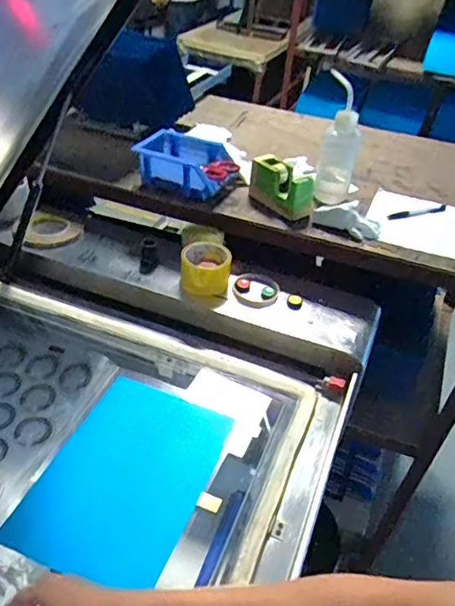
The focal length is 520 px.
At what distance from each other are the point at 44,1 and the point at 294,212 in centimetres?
51.2

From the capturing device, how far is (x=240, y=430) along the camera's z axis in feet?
2.633

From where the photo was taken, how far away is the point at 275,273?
3.391ft

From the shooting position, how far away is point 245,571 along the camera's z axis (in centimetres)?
60.9

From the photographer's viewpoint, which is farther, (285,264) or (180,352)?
(285,264)

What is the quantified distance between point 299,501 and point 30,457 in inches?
14.91

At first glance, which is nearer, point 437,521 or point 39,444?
point 39,444

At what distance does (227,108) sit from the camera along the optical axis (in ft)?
4.511

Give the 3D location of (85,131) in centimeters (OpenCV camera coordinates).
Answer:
(-33.1, -39.9, 123.0)

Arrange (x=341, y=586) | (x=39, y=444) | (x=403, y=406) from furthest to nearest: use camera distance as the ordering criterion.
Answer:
(x=403, y=406)
(x=39, y=444)
(x=341, y=586)

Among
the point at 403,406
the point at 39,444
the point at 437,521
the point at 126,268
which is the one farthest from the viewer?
the point at 437,521

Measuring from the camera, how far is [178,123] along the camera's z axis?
1271mm

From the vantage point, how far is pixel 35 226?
1.055m

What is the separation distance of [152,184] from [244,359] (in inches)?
15.66

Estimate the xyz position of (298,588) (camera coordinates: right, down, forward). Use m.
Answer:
(0.060, 0.243, 0.436)

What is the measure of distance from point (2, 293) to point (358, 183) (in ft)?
2.501

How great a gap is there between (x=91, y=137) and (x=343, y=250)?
0.670 meters

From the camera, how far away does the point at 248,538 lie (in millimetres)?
641

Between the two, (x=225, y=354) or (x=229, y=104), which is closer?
(x=225, y=354)

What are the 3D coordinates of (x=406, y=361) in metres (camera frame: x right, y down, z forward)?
(0.373, 0.123, 1.088)

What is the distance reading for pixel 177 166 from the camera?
0.984 m

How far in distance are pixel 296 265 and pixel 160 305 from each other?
274 mm

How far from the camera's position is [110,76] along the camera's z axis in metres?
1.122
